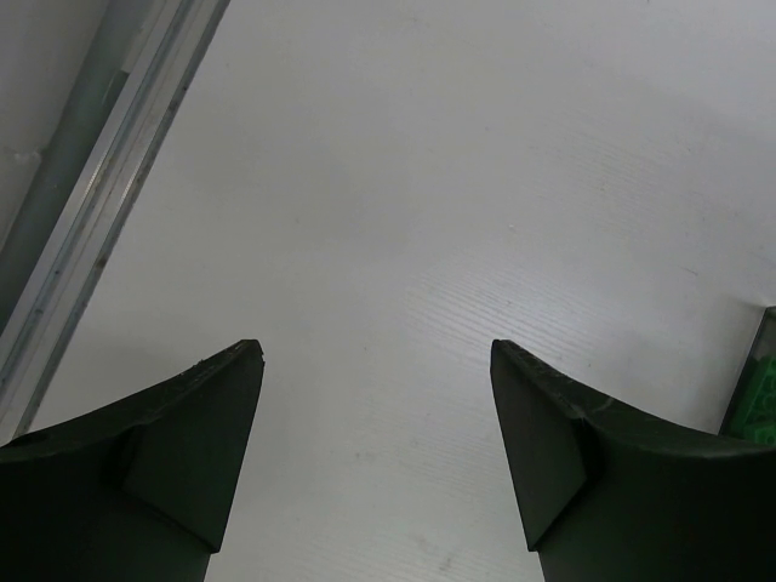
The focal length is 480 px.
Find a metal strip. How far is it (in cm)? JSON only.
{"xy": [85, 232], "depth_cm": 31.0}
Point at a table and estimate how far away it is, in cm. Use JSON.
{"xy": [424, 146], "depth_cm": 34.6}
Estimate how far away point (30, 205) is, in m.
0.325
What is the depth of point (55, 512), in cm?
6.0
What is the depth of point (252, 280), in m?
0.319
